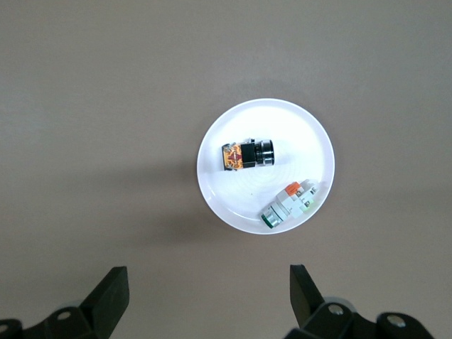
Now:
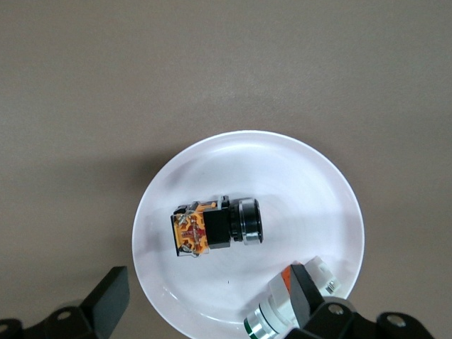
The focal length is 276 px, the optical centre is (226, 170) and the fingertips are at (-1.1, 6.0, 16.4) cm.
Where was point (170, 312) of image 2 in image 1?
[217, 208]
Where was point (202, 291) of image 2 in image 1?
[235, 199]
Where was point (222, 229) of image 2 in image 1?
[251, 155]
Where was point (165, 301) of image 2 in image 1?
[213, 202]
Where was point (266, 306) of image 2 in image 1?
[275, 205]
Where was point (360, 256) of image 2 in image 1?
[332, 177]
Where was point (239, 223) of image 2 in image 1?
[261, 152]
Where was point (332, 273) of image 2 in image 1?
[316, 188]
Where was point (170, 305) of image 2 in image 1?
[217, 204]
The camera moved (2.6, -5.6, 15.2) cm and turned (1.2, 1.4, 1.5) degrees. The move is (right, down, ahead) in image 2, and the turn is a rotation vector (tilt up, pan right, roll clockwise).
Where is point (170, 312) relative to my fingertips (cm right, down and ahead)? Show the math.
In image 1: (217, 208)
Lens distortion: small
With the camera's turn undone = (217, 208) rotated by (-1.2, -1.4, -1.5) degrees = (211, 214)
Disparity in y = 214 - 312 = -98 px
Pixels from centre = 214 - 170 = 44 px
Depth = (focal length * move down - pixels from centre * move ahead) / disparity = (276 * (-5.6) - 44 * 15.2) / (-98) = (-1545.6 - 668.8) / (-98) = -2214.4 / (-98) = 22.6 cm
Right of the camera: about -4.7 cm
Down from the camera: about 11.7 cm
From the fingertips = (right, down, depth) - fingertips = (-4.7, 11.7, 22.6) - (-1.1, 6.0, 16.4) = (-3.6, 5.7, 6.2) cm
If I closed now, would that point be between the fingertips? no
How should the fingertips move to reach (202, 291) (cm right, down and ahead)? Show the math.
In image 1: (235, 199)
Lens distortion: small
With the camera's turn undone = (235, 199) rotated by (-1.2, -1.4, -1.5) degrees = (229, 205)
Disparity in y = 205 - 291 = -86 px
Pixels from centre = 205 - 170 = 35 px
Depth = (focal length * move down - pixels from centre * move ahead) / disparity = (276 * (-5.6) - 35 * 15.2) / (-86) = (-1545.6 - 532) / (-86) = -2077.6 / (-86) = 24.2 cm
Right of the camera = (x - centre x) * depth / focal length = (202 - 226) * 24.2 / 276 = -2.1 cm
Down from the camera = (y - centre y) * depth / focal length = (291 - 170) * 24.2 / 276 = 10.6 cm
From the fingertips = (right, down, depth) - fingertips = (-2.1, 10.6, 24.2) - (-1.1, 6.0, 16.4) = (-1.0, 4.6, 7.8) cm
If I closed now, would that point be between the fingertips? no
